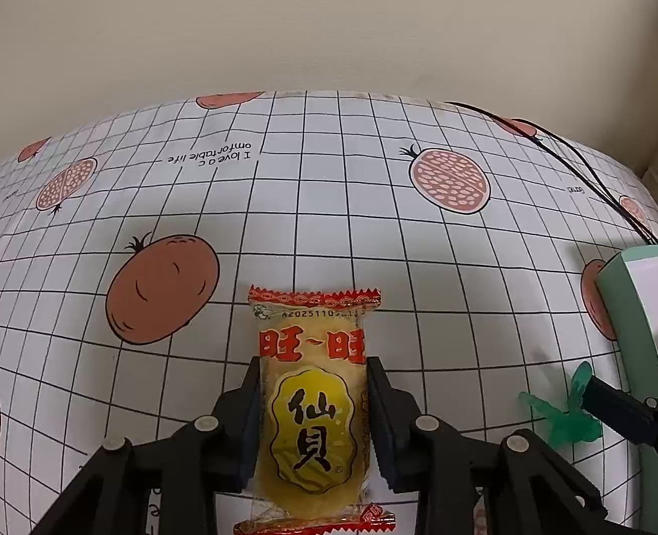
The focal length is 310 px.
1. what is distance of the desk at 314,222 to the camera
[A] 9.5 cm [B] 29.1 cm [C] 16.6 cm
[C]
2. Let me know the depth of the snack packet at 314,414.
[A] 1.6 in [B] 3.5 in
[B]
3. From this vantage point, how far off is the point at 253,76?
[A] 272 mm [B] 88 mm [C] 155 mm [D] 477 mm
[A]
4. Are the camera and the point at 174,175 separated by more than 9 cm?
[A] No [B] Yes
[B]
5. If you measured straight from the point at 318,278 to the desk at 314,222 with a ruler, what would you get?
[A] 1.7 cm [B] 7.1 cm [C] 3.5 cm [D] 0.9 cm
[C]
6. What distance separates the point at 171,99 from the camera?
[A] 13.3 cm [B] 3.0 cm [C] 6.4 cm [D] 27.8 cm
[D]
